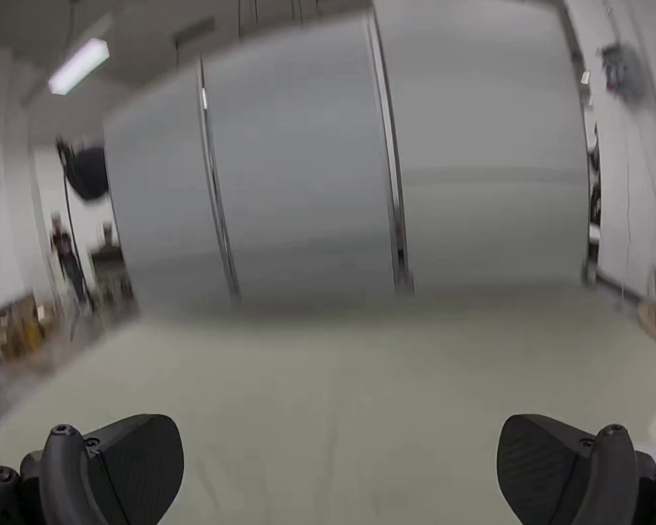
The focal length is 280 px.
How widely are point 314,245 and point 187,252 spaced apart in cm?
84.0

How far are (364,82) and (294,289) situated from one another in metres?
1.216

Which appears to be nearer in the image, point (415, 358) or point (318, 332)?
point (415, 358)

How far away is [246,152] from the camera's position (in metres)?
1.503

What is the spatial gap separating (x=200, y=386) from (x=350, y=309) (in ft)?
3.161

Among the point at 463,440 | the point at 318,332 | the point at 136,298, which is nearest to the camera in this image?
the point at 463,440

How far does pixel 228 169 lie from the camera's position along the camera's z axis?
153.9 centimetres

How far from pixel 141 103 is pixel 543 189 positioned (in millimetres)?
2620

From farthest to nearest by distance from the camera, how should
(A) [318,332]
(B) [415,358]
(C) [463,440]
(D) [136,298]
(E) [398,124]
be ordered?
1. (D) [136,298]
2. (E) [398,124]
3. (A) [318,332]
4. (B) [415,358]
5. (C) [463,440]

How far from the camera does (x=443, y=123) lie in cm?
129.4

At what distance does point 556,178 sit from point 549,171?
0.210ft

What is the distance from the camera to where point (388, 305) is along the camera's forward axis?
5.039 ft

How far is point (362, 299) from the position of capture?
1554 mm

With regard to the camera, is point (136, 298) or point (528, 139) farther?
point (136, 298)

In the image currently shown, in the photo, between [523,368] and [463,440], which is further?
[523,368]

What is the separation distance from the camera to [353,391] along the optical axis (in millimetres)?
672

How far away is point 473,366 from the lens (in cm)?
67.1

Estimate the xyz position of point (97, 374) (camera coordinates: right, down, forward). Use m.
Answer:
(-0.989, 0.444, 0.880)

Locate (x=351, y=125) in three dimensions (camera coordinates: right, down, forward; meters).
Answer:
(0.117, -0.722, 1.386)

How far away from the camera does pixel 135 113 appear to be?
5.117 ft

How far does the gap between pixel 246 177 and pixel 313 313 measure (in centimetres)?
86.8

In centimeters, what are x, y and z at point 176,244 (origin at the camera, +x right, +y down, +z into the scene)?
(-98.3, -13.2, 168.7)

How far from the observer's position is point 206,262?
1.674 metres
